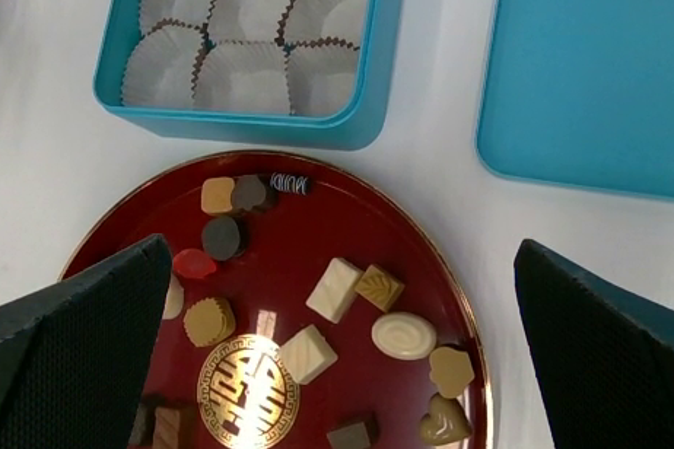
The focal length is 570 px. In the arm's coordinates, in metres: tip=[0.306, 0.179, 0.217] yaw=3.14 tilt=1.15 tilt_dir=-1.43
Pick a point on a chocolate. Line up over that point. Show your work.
Chocolate: at (310, 354)
Spot straight below the gripper: (449, 297)
Gap right in the picture ≈ -0.082 m
Gap up in the picture ≈ -0.032 m
Picture right, in the arm's axes = (cos(yaw), sin(yaw)) = (cos(3.14), sin(3.14)) = (-1.000, 0.002)
Picture up, in the arm's axes = (-sin(yaw), cos(yaw)) = (-0.002, -1.000)
Move = gap right × picture right + gap up × picture up = -0.082 × (-1.000, 0.002) + (-0.032) × (-0.002, -1.000) = (0.082, 0.032) m
Goal = tip + move = (0.306, 0.179) + (0.082, 0.032) = (0.388, 0.211) m
Length of the move = √(0.082² + 0.032²) = 0.088 m
Lined up to begin with (within 0.02 m)? 0.088 ≥ 0.02, so no
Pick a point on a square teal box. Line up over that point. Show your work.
Square teal box: at (247, 124)
Spot straight below the gripper: (449, 297)
Gap right in the picture ≈ -0.110 m
Gap up in the picture ≈ 0.101 m
Picture right, in the arm's axes = (cos(yaw), sin(yaw)) = (cos(3.14), sin(3.14)) = (-1.000, 0.002)
Picture up, in the arm's axes = (-sin(yaw), cos(yaw)) = (-0.002, -1.000)
Move = gap right × picture right + gap up × picture up = -0.110 × (-1.000, 0.002) + 0.101 × (-0.002, -1.000) = (0.110, -0.101) m
Goal = tip + move = (0.306, 0.179) + (0.110, -0.101) = (0.416, 0.078) m
Length of the move = √(0.110² + (-0.101)²) = 0.149 m
Lined up to begin with (within 0.02 m)? 0.149 ≥ 0.02, so no
